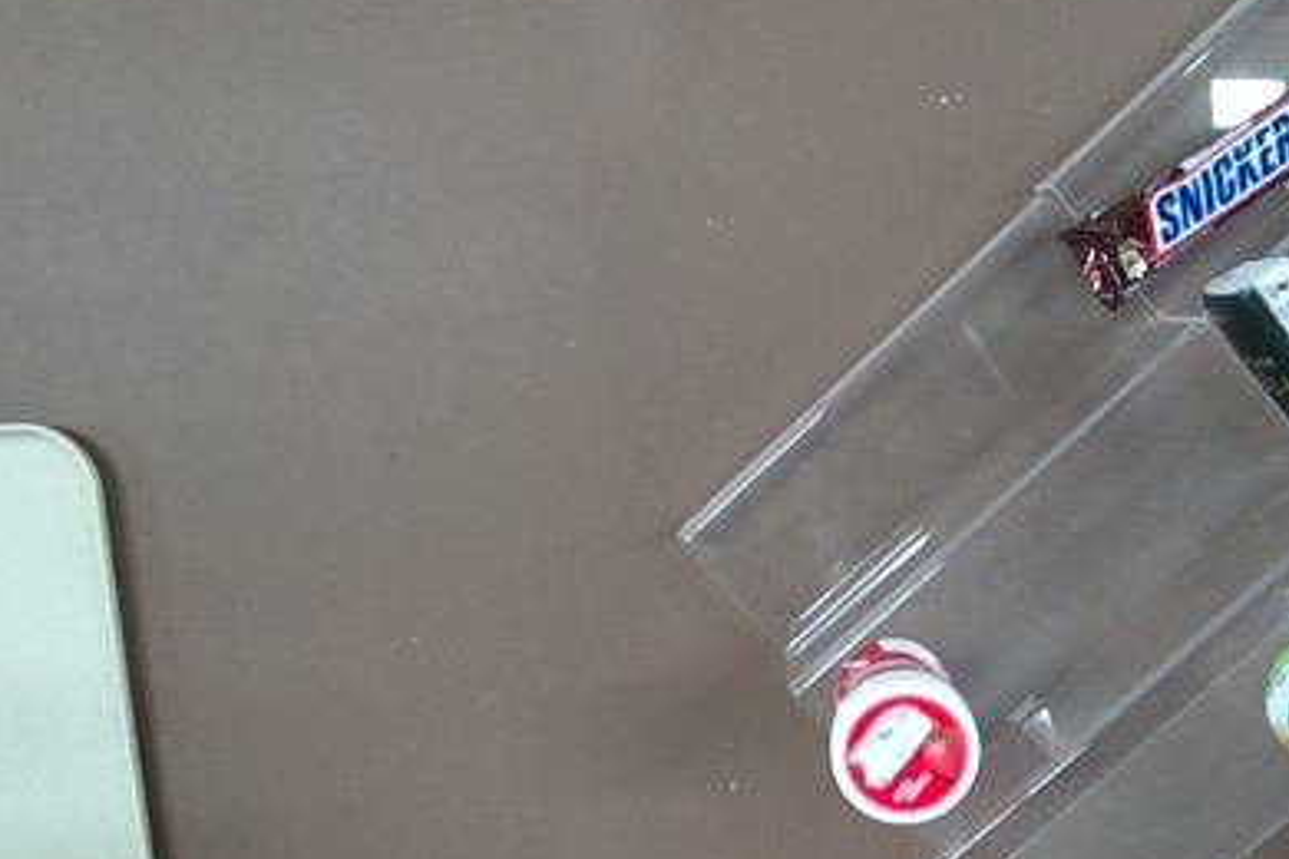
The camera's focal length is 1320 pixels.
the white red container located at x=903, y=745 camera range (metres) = 0.447
